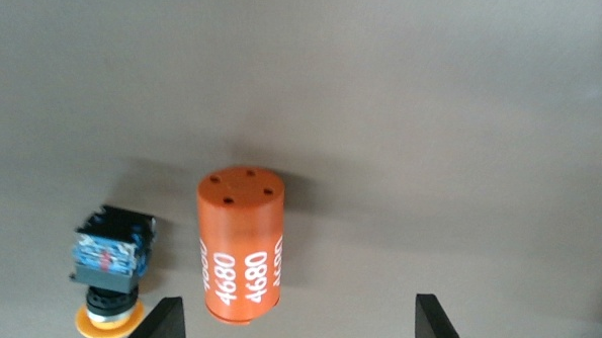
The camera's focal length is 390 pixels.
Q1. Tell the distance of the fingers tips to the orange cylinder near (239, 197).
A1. approx. 6 cm

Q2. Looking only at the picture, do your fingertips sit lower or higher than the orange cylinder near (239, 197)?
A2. lower

